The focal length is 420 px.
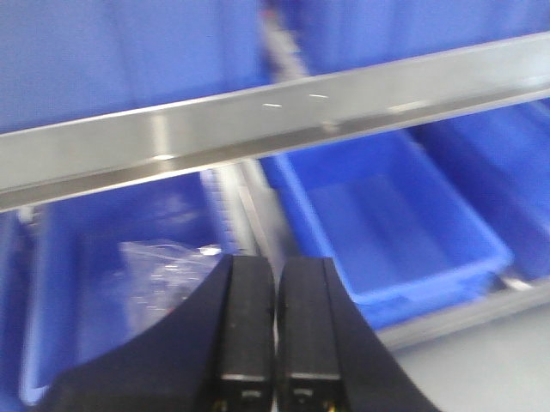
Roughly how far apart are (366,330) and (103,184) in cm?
40.4

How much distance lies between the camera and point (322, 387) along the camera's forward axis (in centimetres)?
7.4

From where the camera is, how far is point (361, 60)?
19.35 inches

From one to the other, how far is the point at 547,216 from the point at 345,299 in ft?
3.347

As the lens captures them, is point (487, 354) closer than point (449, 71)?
No

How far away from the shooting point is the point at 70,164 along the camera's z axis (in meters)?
0.433

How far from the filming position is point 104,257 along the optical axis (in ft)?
3.188

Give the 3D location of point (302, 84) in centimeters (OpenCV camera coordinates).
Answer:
(4.2, -10.8, 45.1)

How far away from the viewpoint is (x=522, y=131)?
95.8 cm

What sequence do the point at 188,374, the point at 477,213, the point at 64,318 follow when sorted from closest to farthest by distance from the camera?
1. the point at 188,374
2. the point at 64,318
3. the point at 477,213

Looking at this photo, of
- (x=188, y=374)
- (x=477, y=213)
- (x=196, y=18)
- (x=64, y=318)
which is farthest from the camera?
(x=477, y=213)

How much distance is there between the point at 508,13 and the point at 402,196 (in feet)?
2.398

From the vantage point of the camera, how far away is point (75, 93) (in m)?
0.403

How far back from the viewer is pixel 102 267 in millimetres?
961

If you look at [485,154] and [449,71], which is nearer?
[449,71]

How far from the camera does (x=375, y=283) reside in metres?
1.004

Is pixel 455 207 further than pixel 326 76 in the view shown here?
Yes

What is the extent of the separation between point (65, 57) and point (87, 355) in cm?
64.8

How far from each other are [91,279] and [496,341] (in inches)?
35.54

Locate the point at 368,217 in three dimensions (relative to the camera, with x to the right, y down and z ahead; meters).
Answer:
(0.286, 0.083, 1.157)

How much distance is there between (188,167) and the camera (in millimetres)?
456

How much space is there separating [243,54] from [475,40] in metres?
0.286

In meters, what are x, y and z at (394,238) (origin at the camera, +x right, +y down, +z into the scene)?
(0.337, 0.132, 1.099)
